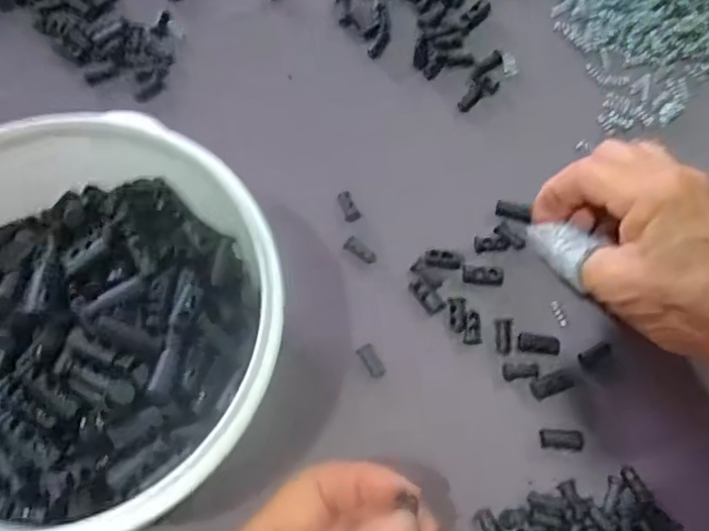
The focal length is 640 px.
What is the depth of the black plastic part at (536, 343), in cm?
30.9
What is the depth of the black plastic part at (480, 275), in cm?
31.7
